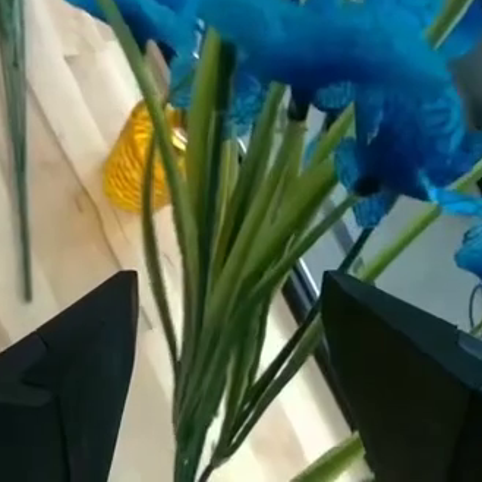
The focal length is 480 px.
1. left or right of the gripper, the yellow vase?
left
